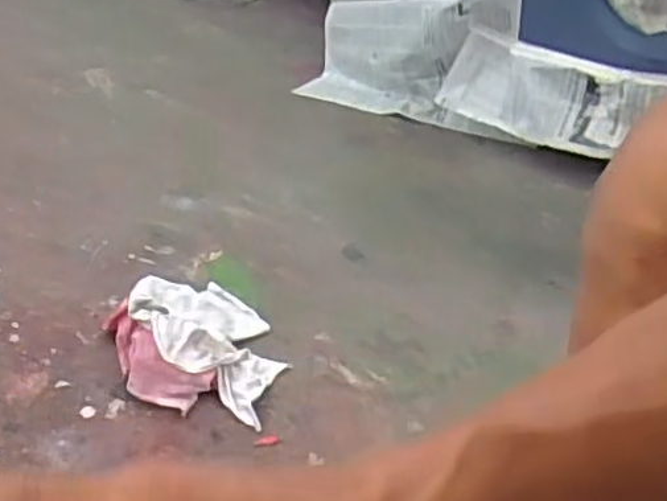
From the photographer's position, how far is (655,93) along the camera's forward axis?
140.3 cm

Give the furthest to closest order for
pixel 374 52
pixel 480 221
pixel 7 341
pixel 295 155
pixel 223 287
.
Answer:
pixel 374 52 → pixel 295 155 → pixel 480 221 → pixel 223 287 → pixel 7 341

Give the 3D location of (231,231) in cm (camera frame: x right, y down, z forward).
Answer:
(-17.0, -3.1, 129.8)

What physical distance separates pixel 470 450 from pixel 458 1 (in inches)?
55.84

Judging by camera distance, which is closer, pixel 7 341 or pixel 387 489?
pixel 387 489

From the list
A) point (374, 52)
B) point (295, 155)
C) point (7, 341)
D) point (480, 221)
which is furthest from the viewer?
point (374, 52)

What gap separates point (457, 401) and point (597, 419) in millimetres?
652

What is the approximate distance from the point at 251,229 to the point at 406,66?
0.656 m

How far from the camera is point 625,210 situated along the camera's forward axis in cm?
46.1

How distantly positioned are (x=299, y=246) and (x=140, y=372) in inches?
15.60

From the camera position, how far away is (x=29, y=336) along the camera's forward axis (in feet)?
3.386

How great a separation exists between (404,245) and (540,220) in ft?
0.832

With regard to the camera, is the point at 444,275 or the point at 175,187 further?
the point at 175,187

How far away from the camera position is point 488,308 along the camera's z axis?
114.1cm

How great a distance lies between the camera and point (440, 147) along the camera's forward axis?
165.8 cm

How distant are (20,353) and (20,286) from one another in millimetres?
171

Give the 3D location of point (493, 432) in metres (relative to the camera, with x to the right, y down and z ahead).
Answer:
(0.056, 0.065, 0.296)

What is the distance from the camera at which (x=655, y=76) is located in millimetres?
1417

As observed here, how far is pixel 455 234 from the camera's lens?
1.344 meters

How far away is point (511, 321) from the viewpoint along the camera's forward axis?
1055 mm

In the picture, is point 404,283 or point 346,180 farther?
point 346,180

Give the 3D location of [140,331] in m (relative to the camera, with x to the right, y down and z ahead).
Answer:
(-0.243, 0.102, 0.969)

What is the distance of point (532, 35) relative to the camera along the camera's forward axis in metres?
1.469
